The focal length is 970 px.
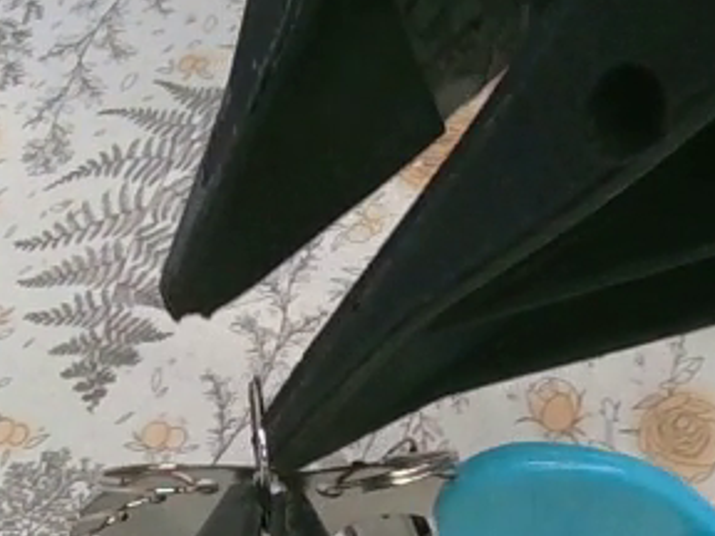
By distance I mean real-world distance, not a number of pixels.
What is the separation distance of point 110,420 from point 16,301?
0.071m

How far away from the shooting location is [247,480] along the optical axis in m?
0.145

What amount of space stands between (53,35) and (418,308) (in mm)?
385

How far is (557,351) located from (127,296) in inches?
9.59

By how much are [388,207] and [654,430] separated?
0.126 metres

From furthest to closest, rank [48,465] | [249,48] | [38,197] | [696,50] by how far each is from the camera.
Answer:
1. [38,197]
2. [48,465]
3. [249,48]
4. [696,50]

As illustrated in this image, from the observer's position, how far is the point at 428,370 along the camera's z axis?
13.9 cm

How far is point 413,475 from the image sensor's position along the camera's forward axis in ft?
0.476

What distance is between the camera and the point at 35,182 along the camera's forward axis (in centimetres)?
40.2

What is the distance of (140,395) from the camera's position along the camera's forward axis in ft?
1.099

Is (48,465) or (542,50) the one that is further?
(48,465)

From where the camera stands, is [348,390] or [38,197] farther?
[38,197]

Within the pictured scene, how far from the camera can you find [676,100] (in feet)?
0.291

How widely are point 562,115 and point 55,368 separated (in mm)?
286

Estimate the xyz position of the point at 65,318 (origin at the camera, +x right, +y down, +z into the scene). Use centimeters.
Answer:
(-11.0, 1.9, 35.9)

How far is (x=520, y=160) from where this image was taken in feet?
0.338

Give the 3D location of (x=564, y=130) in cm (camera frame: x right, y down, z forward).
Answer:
(2.0, -1.3, 9.9)

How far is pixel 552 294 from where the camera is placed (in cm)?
12.6

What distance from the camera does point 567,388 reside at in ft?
1.027

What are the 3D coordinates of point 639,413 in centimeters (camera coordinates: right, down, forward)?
(8.8, 4.6, 30.5)

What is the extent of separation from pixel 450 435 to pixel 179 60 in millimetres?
215

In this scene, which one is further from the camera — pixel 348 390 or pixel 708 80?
pixel 348 390

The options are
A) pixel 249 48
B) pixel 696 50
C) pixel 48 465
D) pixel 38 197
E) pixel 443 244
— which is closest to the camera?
pixel 696 50
